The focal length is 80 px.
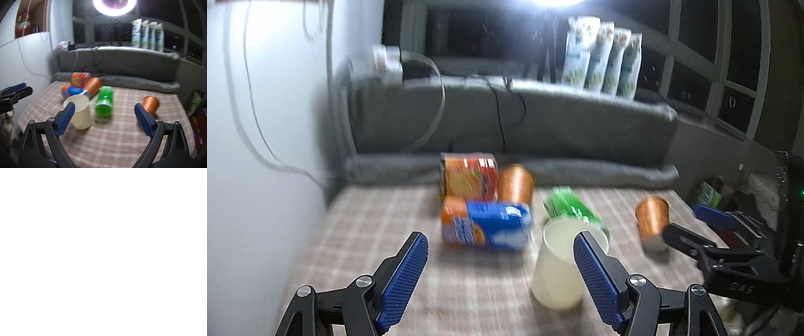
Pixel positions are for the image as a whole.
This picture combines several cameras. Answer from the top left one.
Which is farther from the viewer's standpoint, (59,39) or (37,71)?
(59,39)

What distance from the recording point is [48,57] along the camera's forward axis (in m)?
0.491

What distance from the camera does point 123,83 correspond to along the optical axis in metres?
0.414

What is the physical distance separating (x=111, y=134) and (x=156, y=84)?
0.322m

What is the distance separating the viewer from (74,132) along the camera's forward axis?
211 millimetres

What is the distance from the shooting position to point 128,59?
1.293ft

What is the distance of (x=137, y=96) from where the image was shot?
0.348 metres

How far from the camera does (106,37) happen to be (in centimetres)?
107.7

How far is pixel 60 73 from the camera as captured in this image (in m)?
0.513

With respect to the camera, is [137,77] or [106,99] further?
[137,77]

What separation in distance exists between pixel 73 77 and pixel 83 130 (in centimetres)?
27.0

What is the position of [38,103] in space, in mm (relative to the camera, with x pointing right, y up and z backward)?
(-359, -115, -316)

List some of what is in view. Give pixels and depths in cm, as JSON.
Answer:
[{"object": "green can", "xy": [105, 103], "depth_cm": 24.5}]

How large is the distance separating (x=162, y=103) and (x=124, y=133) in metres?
0.228

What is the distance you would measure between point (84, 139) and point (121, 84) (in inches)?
12.47

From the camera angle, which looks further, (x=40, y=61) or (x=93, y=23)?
(x=93, y=23)

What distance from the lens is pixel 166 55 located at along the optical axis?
1.032 feet

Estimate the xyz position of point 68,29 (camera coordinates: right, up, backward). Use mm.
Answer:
(-356, 519, -609)
